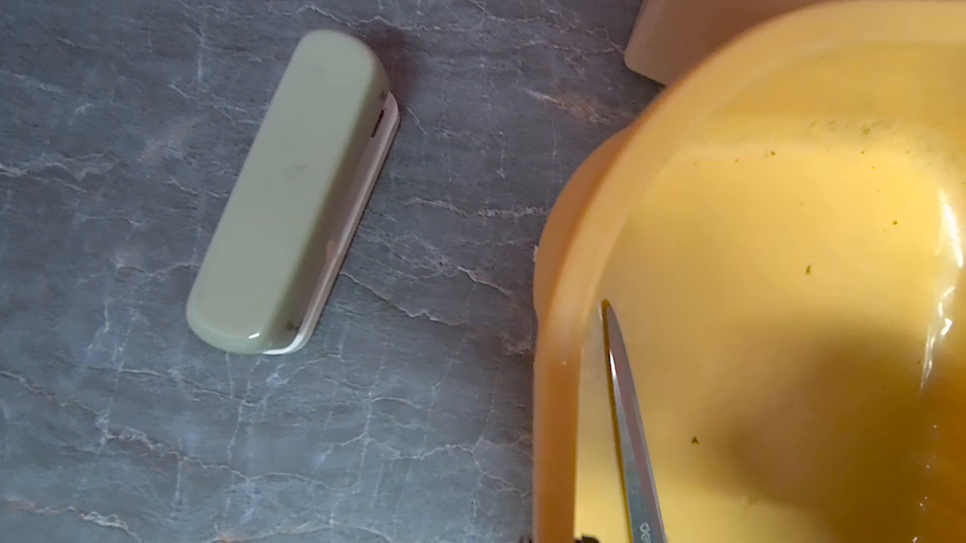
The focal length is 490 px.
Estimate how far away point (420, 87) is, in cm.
20.9
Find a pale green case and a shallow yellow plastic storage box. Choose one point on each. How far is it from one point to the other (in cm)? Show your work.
Pale green case: at (298, 199), depth ≈ 15.8 cm
Shallow yellow plastic storage box: at (917, 232), depth ≈ 15.0 cm
Offset in the image plane ≈ 19.3 cm
Depth offset = 15.8 - 15.0 = 0.8 cm
Distance = √(offset in the image plane² + depth offset²) = √(19.3² + 0.8²) = 19.3 cm
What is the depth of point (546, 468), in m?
0.075
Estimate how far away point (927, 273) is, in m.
0.154
